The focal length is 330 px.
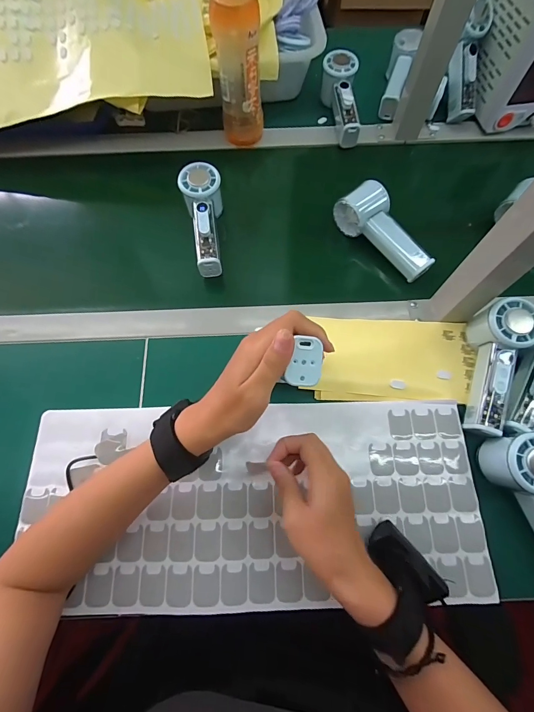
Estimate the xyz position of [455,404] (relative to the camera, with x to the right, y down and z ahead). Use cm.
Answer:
(21.6, 5.5, 37.9)

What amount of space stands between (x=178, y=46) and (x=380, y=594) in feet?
2.351

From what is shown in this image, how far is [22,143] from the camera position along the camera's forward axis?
0.532m

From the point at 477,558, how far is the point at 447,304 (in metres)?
0.278

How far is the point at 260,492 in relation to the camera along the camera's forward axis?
1.145 ft

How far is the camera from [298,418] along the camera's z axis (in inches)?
15.04

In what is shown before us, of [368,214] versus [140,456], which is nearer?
[140,456]

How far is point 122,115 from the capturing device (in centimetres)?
56.3

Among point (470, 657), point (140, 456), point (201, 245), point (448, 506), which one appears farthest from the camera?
point (470, 657)

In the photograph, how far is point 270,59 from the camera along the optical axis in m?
0.501

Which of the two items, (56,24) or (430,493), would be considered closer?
(430,493)

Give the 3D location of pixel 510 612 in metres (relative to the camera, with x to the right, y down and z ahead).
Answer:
(0.447, 0.471, 0.607)

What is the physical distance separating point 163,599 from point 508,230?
0.472 metres

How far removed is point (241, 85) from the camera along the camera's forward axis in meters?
0.465

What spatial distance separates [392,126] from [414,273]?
0.300 metres

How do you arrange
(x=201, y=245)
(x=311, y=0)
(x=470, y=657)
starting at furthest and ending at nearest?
(x=470, y=657)
(x=311, y=0)
(x=201, y=245)

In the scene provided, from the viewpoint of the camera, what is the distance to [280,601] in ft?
1.042

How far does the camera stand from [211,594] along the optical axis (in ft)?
1.035

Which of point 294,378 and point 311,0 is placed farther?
point 311,0

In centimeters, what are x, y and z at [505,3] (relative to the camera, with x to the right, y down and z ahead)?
(34.2, -50.6, 47.4)

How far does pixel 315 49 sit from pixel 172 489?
2.223 ft

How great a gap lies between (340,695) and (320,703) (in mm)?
36

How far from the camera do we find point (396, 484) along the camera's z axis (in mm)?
354
